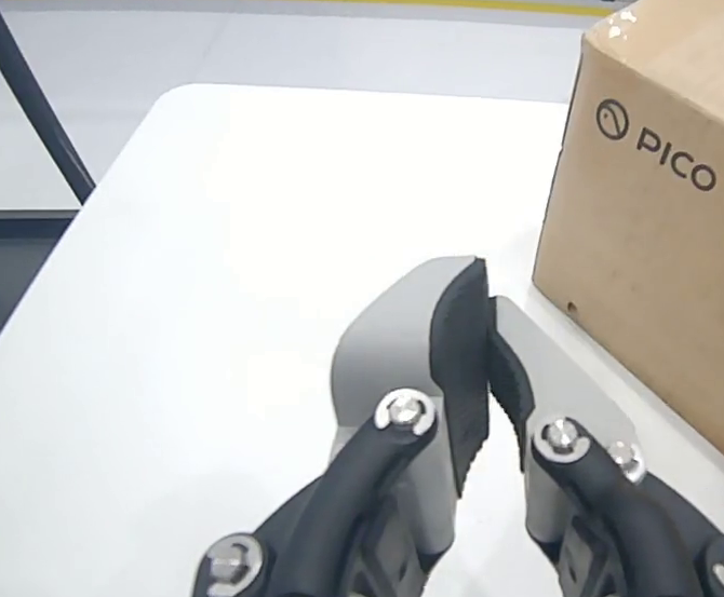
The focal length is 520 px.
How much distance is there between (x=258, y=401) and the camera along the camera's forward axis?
0.990 feet

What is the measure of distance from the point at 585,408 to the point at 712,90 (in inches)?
6.35

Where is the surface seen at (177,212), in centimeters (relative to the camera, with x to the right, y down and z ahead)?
(-13.1, -6.2, 40.7)

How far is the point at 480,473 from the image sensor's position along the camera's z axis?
0.258 meters

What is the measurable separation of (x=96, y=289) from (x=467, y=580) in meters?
0.286

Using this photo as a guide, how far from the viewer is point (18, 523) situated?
275 millimetres

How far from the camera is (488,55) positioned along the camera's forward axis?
5.970 ft

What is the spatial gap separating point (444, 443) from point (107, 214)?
0.385 meters

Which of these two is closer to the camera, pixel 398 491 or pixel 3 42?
pixel 398 491

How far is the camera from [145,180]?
43.2 centimetres

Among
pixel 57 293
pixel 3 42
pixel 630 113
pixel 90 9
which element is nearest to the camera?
pixel 630 113

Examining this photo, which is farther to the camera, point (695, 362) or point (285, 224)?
point (285, 224)

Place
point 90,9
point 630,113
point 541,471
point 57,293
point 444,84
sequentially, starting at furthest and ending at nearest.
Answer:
point 90,9
point 444,84
point 57,293
point 630,113
point 541,471

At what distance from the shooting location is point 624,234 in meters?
0.234

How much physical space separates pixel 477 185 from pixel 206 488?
27.9 cm

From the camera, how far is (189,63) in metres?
1.852

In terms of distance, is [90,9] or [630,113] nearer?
[630,113]

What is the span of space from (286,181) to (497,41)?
179.0 centimetres

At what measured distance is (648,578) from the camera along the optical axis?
0.191ft

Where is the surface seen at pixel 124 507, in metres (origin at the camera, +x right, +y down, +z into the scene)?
(-0.113, 0.101, 0.273)

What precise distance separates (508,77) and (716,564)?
1905 millimetres

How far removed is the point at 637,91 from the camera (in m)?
0.191

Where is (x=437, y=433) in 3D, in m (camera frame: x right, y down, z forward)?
(0.013, 0.023, 0.087)
